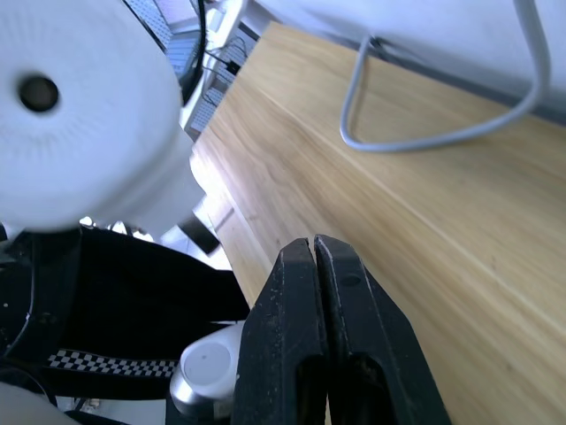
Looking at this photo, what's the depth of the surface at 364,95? about 34.9 centimetres
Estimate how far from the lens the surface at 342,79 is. about 38.3 centimetres
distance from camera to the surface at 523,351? about 18.6 centimetres
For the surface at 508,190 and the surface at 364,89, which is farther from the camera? the surface at 364,89
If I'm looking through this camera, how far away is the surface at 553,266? about 19.1 centimetres
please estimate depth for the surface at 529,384 about 18.0 centimetres
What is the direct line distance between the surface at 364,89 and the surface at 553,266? about 23.5 centimetres
